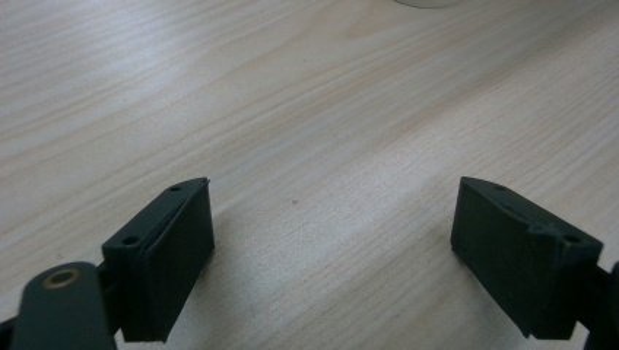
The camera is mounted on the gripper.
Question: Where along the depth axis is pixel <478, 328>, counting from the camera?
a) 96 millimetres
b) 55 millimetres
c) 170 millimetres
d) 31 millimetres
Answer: a)

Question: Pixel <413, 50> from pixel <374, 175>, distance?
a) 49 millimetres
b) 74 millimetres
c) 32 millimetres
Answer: b)

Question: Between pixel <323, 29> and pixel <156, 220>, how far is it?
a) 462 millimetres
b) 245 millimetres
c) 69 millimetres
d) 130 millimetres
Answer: d)

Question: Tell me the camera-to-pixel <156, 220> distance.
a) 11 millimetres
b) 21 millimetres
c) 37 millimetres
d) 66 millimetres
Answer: d)

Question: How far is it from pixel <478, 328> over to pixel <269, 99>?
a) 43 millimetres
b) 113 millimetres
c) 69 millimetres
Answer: b)

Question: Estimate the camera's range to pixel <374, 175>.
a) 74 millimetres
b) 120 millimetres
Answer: b)

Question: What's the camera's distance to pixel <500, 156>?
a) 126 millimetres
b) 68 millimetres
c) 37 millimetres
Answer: a)

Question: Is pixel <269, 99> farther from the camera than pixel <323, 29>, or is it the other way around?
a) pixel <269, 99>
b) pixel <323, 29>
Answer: b)

